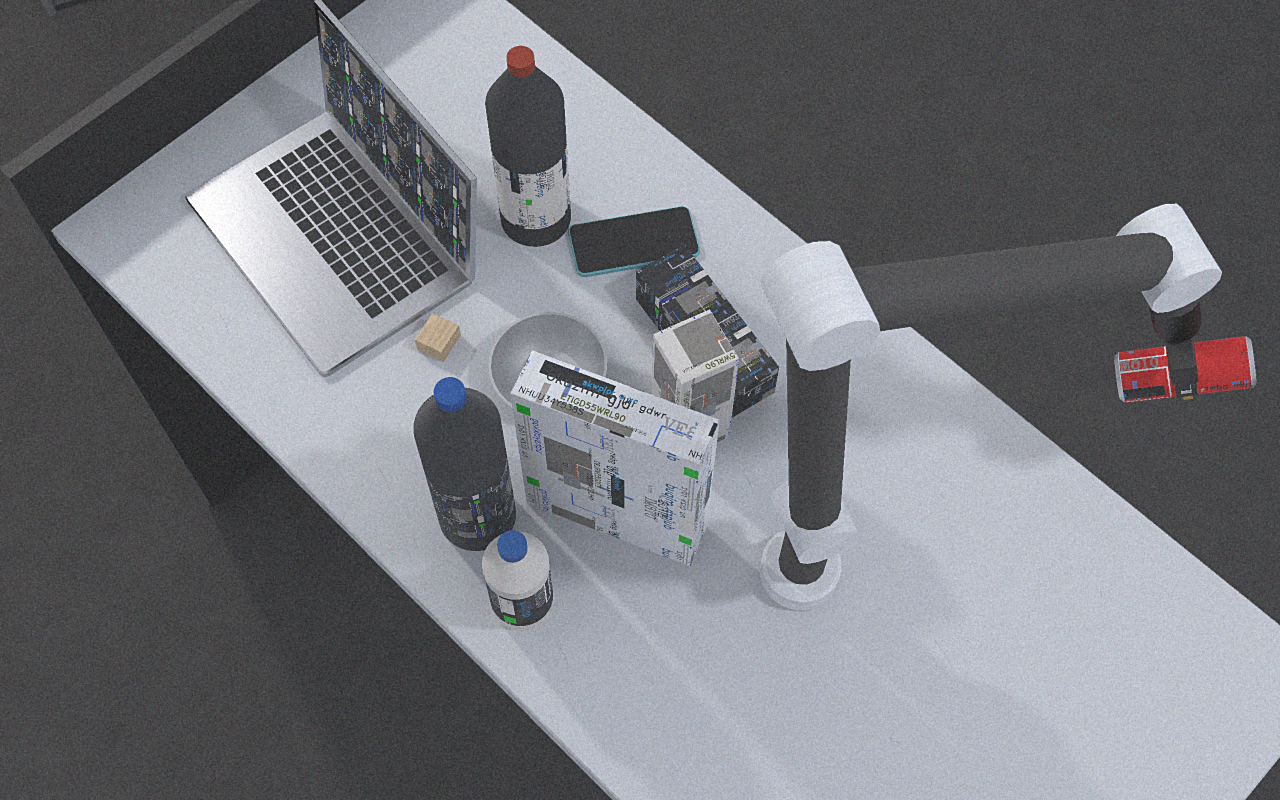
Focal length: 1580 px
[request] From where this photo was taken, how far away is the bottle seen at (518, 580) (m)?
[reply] 1.6
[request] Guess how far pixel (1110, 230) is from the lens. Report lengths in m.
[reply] 3.0
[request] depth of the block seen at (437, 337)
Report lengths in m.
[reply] 1.9
